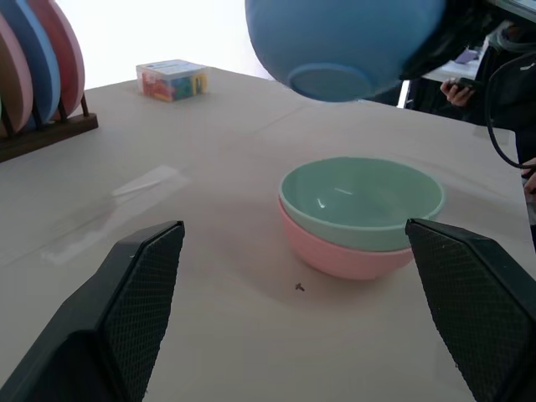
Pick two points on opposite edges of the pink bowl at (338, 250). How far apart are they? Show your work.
Real span ≈ 8.7 cm
Edges: (284, 230), (393, 270)
Span in the image = √((393 − 284)² + (270 − 230)²) = 116 px
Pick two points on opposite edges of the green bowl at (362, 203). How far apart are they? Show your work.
Real span ≈ 11.8 cm
Edges: (280, 194), (439, 212)
Span in the image = √((439 − 280)² + (212 − 194)²) = 160 px
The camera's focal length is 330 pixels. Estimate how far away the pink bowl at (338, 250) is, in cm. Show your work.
Depth = focal length × real span / span in the image = 330 × 8.7 / 116 = 24.7 cm
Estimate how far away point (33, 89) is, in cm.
44.6
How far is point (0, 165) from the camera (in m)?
0.431
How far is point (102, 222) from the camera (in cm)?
34.0
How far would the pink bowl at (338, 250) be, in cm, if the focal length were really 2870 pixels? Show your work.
Depth = focal length × real span / span in the image = 2870 × 8.7 / 116 = 215.2 cm
